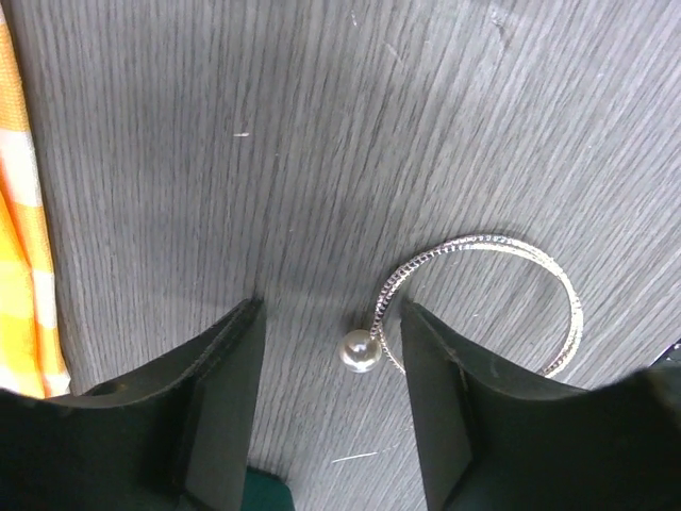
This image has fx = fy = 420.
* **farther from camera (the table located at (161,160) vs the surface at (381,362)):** surface at (381,362)
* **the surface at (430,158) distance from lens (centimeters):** 12
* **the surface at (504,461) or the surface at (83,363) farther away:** surface at (83,363)
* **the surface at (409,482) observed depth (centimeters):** 23
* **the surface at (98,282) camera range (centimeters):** 14
